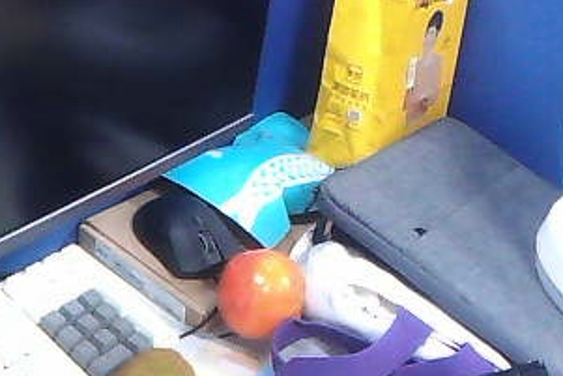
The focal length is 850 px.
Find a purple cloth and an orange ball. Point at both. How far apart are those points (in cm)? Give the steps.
Purple cloth: pixel (382, 365), depth: about 65.1 cm
Orange ball: pixel (260, 289), depth: about 70.8 cm
Gap across the image: about 10.2 cm
Depth gap = 70.8 - 65.1 = 5.7 cm
Straight-line distance = sqrt(gap across the image^2 + depth gap^2) = sqrt(10.2^2 + 5.7^2) = 11.7 cm
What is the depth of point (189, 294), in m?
0.764
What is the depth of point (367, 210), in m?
0.778
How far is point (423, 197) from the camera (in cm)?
82.8
